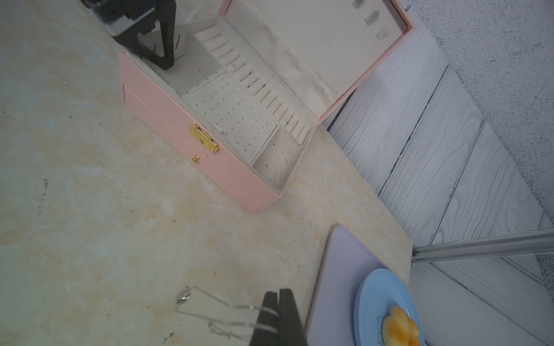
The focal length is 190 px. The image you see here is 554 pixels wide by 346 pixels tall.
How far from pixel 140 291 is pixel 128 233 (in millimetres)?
58

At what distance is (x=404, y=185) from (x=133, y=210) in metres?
0.554

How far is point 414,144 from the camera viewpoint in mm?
440

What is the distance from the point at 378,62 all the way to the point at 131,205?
1.193 feet

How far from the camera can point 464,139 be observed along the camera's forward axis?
40.5 centimetres

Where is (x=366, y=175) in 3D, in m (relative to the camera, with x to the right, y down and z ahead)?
(0.247, -0.018, 0.517)

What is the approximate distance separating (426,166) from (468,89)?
0.158 meters

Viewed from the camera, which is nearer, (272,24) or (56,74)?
(56,74)

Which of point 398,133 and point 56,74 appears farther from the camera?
point 398,133

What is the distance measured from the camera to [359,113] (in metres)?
0.459

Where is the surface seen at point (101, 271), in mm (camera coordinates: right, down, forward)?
(-169, 81, 189)

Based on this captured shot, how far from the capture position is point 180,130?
235mm

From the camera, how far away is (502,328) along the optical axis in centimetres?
37.4

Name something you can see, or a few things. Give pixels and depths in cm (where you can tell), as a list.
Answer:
- box (167, 113): 22.3 cm
- jewelry chain (183, 297)

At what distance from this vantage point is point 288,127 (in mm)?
310

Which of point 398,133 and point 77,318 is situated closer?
point 77,318

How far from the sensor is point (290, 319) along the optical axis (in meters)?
0.072

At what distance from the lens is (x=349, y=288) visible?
35.5cm
